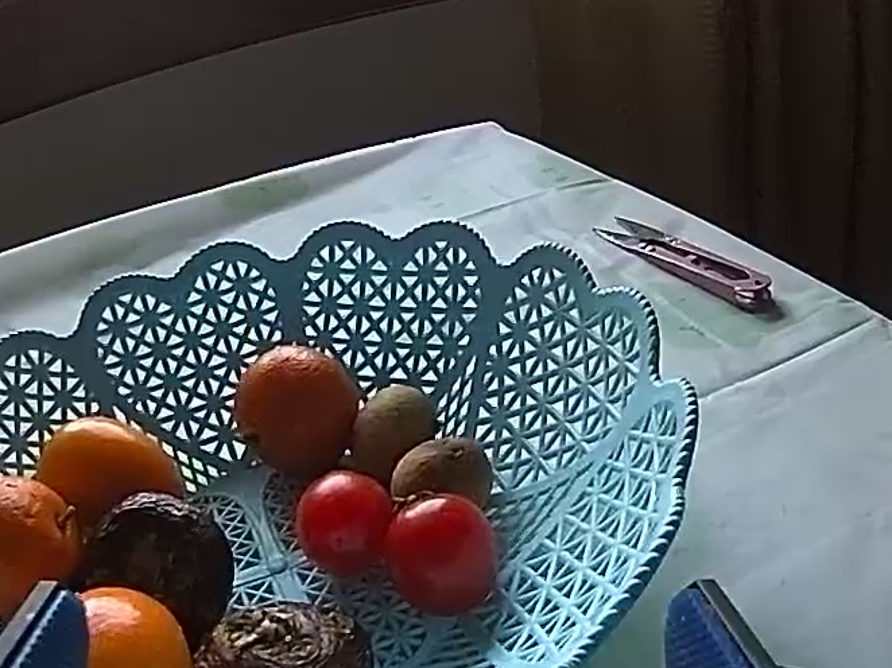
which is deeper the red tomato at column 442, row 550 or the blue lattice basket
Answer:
the blue lattice basket
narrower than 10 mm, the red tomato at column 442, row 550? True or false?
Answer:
false
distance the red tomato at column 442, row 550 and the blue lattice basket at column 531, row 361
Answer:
72 mm
